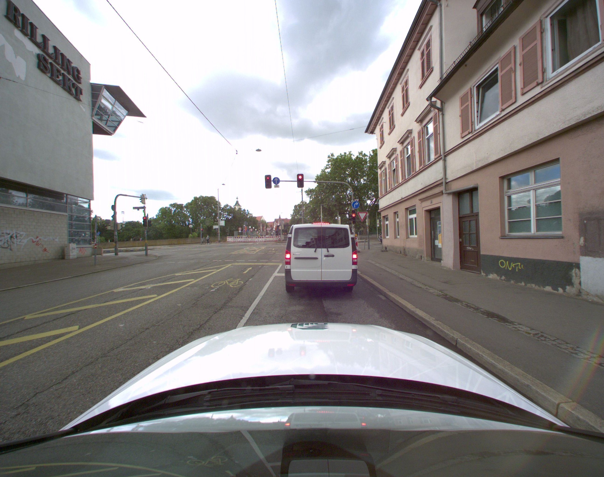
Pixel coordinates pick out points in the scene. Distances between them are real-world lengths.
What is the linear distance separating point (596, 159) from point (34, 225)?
986 inches

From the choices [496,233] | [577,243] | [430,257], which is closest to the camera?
[577,243]

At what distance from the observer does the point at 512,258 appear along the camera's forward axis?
6.45 meters

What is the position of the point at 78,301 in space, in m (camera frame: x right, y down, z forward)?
(-5.61, 1.55, 5.56)

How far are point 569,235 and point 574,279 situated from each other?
3.16ft

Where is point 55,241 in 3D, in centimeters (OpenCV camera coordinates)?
(-1755, 32, 1581)

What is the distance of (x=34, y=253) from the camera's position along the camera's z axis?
46.7 feet

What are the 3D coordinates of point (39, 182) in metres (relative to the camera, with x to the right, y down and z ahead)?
(-16.04, -3.24, 13.61)

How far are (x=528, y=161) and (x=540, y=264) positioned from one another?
2664 mm

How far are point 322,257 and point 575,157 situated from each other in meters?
5.90

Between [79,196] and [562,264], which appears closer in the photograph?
[562,264]

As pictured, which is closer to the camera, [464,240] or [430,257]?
[464,240]

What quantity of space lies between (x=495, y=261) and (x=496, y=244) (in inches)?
21.4

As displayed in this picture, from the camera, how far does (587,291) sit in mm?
4718

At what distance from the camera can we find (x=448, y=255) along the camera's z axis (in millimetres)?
9294

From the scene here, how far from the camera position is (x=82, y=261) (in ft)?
49.7

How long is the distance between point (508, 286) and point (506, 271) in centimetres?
92

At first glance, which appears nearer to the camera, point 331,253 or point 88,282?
point 331,253

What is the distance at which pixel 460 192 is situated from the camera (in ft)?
29.0

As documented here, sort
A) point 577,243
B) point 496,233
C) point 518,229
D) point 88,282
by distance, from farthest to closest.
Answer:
1. point 88,282
2. point 496,233
3. point 518,229
4. point 577,243

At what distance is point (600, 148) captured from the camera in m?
4.46

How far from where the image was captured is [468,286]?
6308 mm

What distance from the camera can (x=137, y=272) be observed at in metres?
10.3
